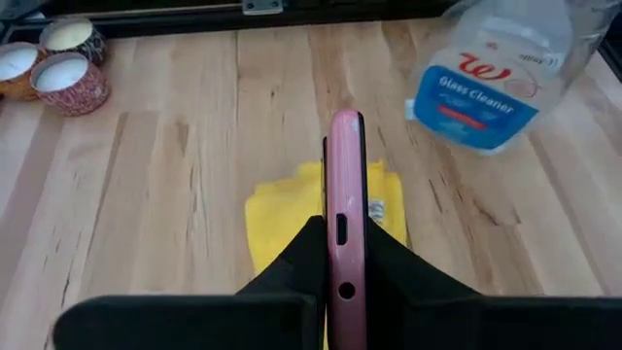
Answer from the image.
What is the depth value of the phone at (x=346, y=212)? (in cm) 8.3 cm
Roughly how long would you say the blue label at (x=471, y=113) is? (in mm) 92 mm
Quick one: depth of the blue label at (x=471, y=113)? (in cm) 28.5 cm
